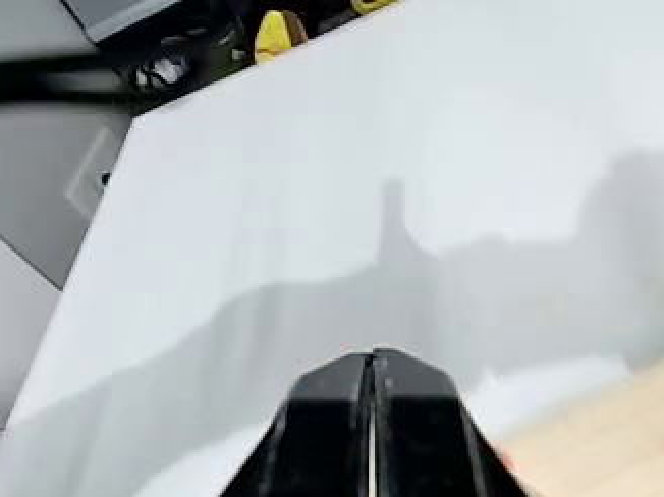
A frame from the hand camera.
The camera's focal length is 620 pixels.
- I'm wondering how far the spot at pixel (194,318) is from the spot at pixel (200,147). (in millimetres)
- 156 mm.
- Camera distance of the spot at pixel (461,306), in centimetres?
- 22.6 cm.
